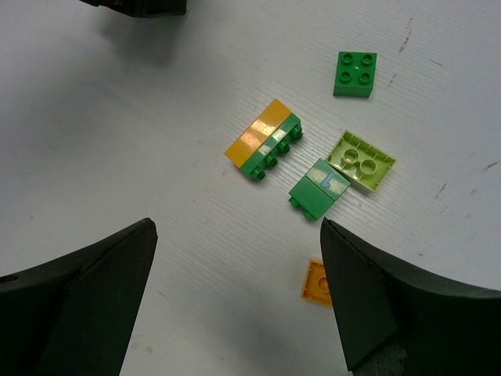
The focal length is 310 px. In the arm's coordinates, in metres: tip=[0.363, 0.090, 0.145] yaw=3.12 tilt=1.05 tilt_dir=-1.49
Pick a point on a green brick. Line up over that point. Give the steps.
Green brick: at (355, 70)
Going straight down, the gripper lands at: (270, 232)
Error right in the picture ≈ 0.076 m
Error up in the picture ≈ 0.134 m
Picture right, in the arm's axes = (cos(yaw), sin(yaw)) = (cos(3.12), sin(3.12)) = (-1.000, 0.022)
Picture up, in the arm's axes = (-sin(yaw), cos(yaw)) = (-0.022, -1.000)
Move = error right · picture right + error up · picture up = 0.076 · (-1.000, 0.022) + 0.134 · (-0.022, -1.000) = (-0.079, -0.132) m
Target = tip + move = (0.363, 0.090) + (-0.079, -0.132) = (0.284, -0.042) m
Length of the move = √((-0.079)² + (-0.132)²) = 0.154 m
Lined up before moving (within 0.02 m)? 0.154 ≥ 0.02, so no
